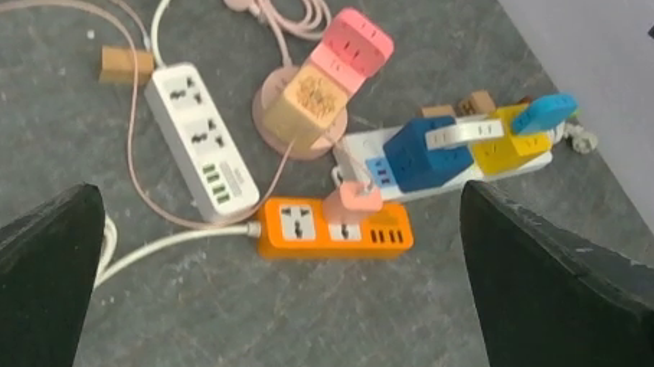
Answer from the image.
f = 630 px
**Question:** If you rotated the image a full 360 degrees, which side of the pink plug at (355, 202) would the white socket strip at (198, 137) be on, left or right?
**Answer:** left

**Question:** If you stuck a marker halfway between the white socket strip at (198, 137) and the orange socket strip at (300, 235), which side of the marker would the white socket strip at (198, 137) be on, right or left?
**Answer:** left

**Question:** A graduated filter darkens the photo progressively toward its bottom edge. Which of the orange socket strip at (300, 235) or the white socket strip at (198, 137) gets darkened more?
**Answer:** the orange socket strip

